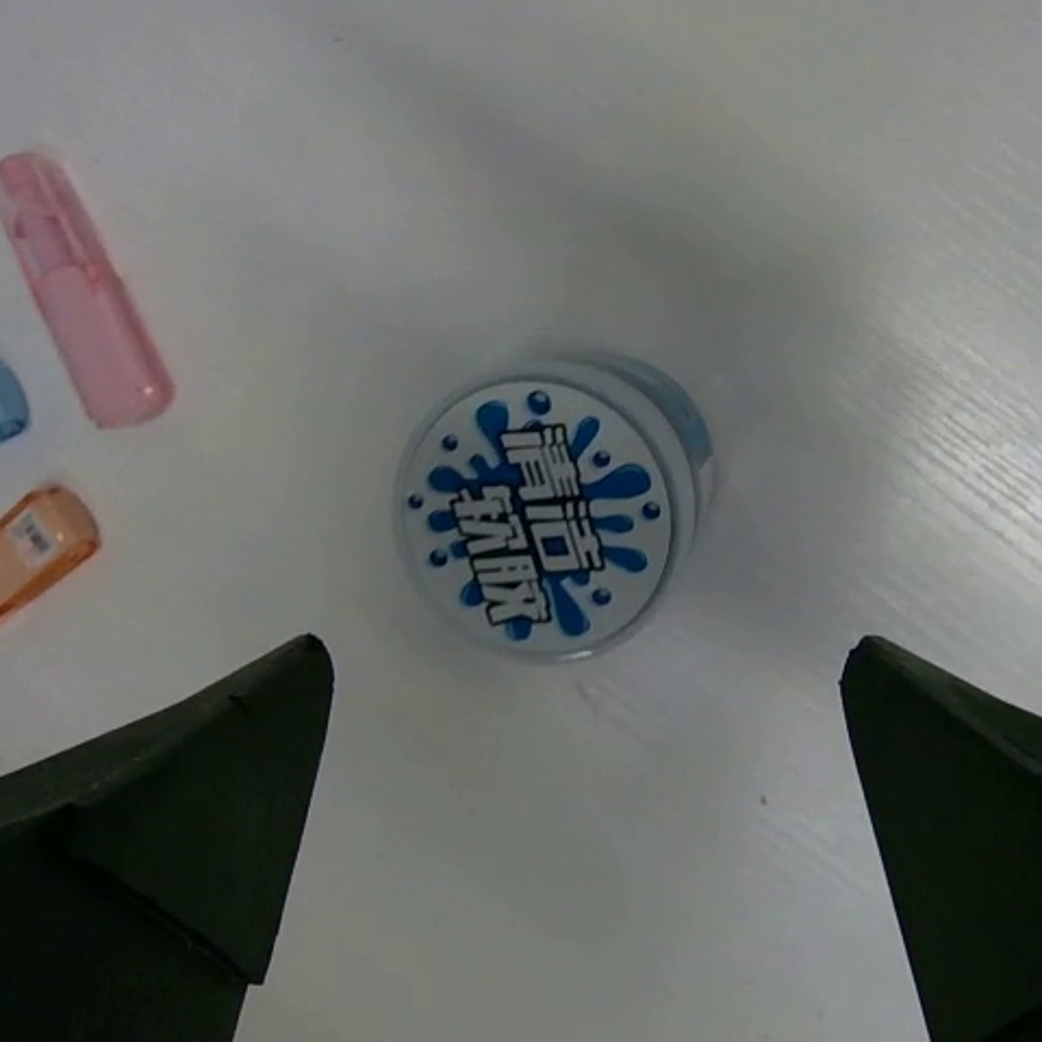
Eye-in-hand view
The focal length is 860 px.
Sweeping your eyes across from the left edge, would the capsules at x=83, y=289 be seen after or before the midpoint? before
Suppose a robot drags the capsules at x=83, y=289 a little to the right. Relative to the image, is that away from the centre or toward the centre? toward the centre
